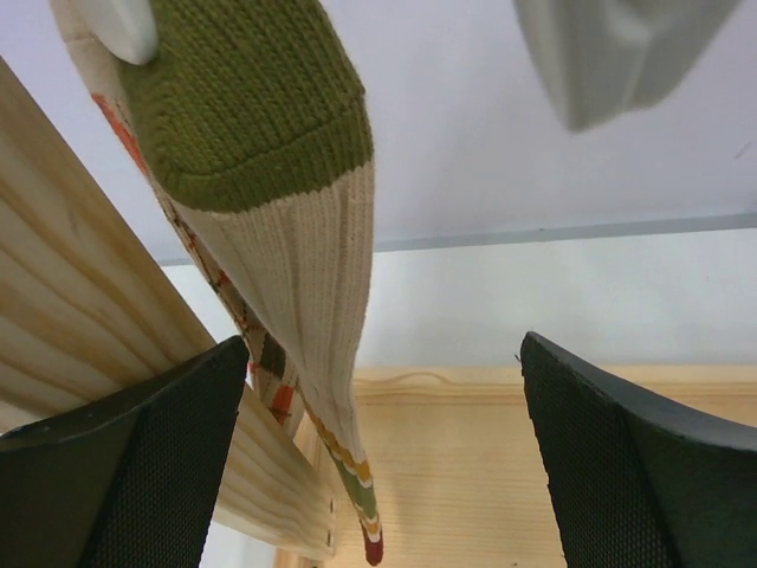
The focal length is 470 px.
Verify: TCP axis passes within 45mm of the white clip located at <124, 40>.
no
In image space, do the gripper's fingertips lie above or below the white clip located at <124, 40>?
below
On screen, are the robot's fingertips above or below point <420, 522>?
above
